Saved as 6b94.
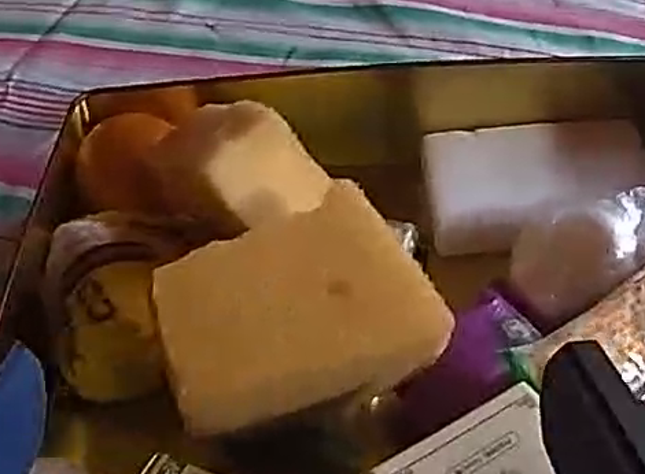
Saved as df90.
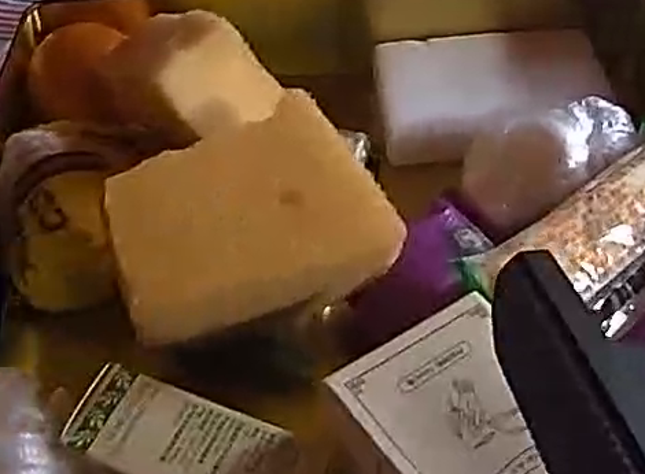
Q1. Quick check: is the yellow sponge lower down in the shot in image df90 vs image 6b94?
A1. No

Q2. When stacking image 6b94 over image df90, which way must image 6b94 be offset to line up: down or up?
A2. Up

